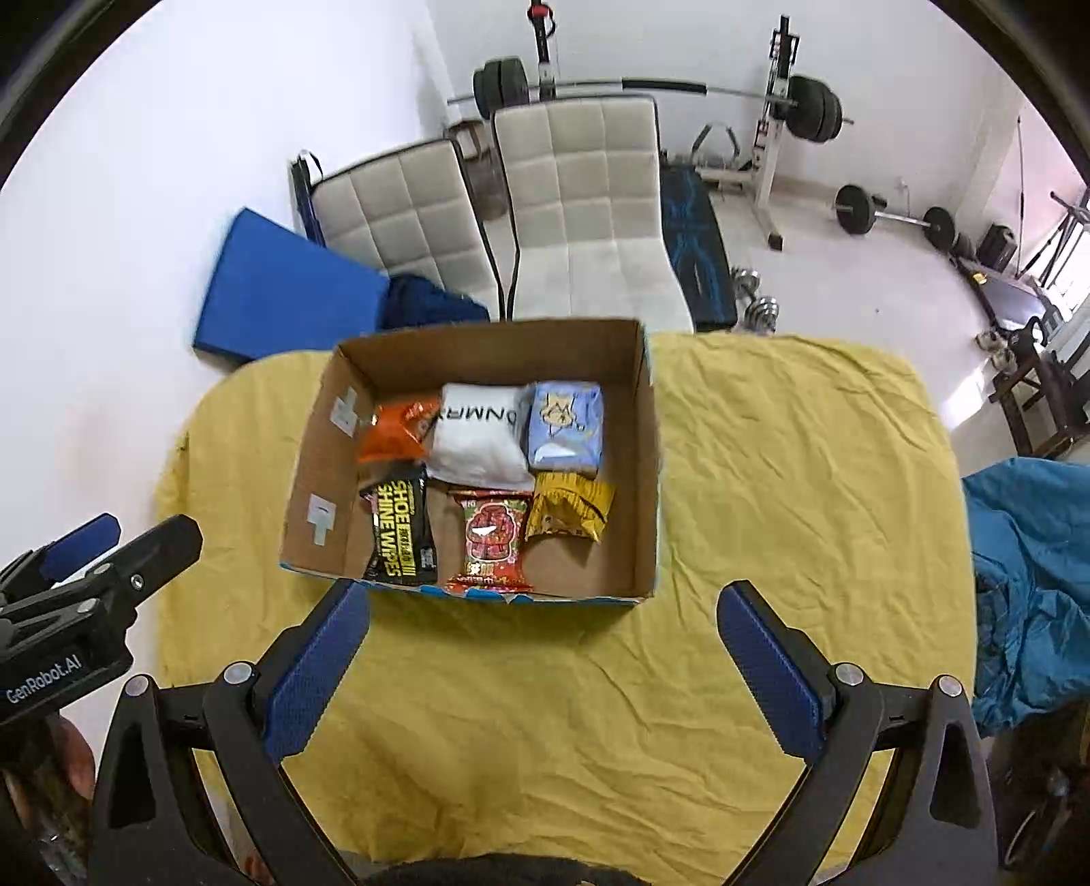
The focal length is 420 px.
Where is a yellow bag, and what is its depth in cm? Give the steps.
Pixel: (569, 512)
Endpoints: (532, 503), (607, 517)
Apparent span = sqrt((607 - 532)**2 + (517 - 503)**2) = 76 px
Actual span ~ 7.2 cm
Depth = focal length * actual span / apparent span = 420 * 7.2 / 76 = 39.8 cm
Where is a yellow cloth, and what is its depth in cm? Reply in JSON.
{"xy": [784, 491], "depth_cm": 39.8}
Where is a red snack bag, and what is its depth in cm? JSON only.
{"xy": [492, 542], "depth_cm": 39.1}
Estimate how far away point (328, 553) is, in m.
0.409
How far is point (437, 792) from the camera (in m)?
0.322
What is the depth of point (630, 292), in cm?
93.0
